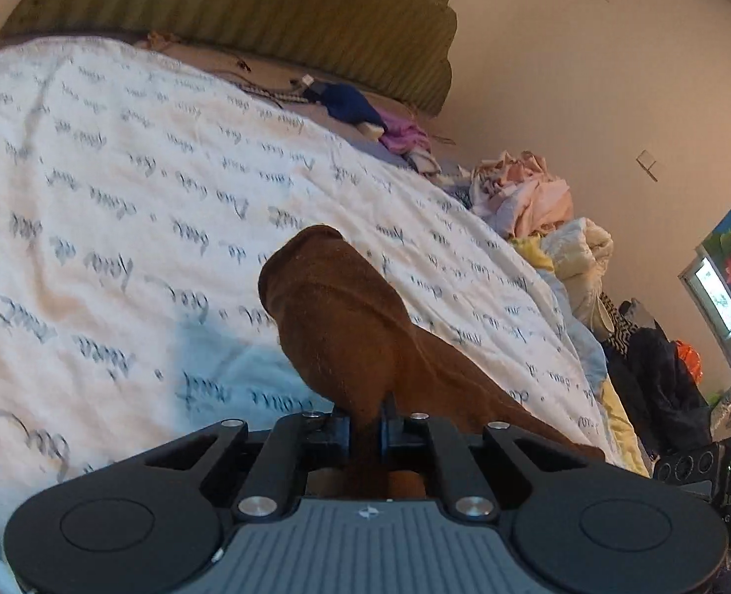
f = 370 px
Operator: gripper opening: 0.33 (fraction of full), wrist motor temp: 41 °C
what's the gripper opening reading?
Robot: 0.33 of full opening
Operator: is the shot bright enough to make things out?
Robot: Yes, soft indoor light, a bit dim at the edges
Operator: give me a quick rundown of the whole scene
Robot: A black two-jaw gripper is holding a piece of brown fabric over a bed with a white cover printed with dark script. Clothes and fabric in various colours are piled along the far edge and right side of the bed. A greenish-brown padded headboard and a plain wall are behind.
Operator: Report the depth value at the white bed cover located at (124, 189). Reply in plain English.
Robot: Looks like 25.3 cm.
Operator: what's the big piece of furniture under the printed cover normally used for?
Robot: Sleeping or resting
Operator: What is the depth value of the brown cloth located at (342, 318)? Reply in plain English.
Robot: About 14.9 cm.
